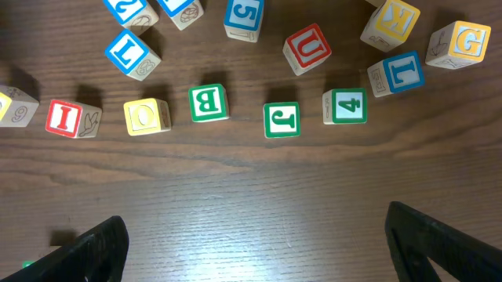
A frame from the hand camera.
Query: If you convert top-origin pixel y to y-up coordinates using y' = height - y, which has the larger y', the block at pixel [459, 41] or the wooden cube at pixel [74, 117]?
A. the block
B. the wooden cube
Result: A
Query: Setting something down next to the block at pixel [459, 41] but not between the block at pixel [459, 41] and the wooden cube at pixel [74, 117], which side of the block at pixel [459, 41] should it go, left or right?
A. left
B. right
Result: B
Query: Which way would a fan aimed from the block at pixel [459, 41] at the wooden cube at pixel [74, 117] push the air, right or left as seen by the camera?
A. right
B. left
Result: B
